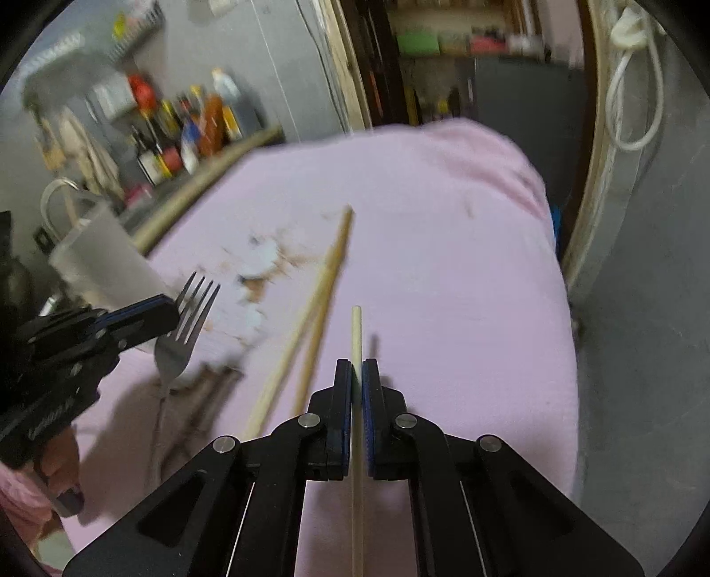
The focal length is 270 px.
the pink flowered cloth seen at (443, 231) z-depth: 206 mm.
the spot at pixel (201, 174) depth (from camera): 551 mm.
proximity winner the spot at pixel (372, 460) vs the spot at pixel (390, 284): The spot at pixel (372, 460).
the spot at pixel (463, 250) to the pink flowered cloth seen at (443, 231) straight line: 28 mm.
nearer the camera, the spot at pixel (463, 250) or the spot at pixel (556, 385): The spot at pixel (556, 385).
camera range to the spot at pixel (417, 114): 1399 mm.
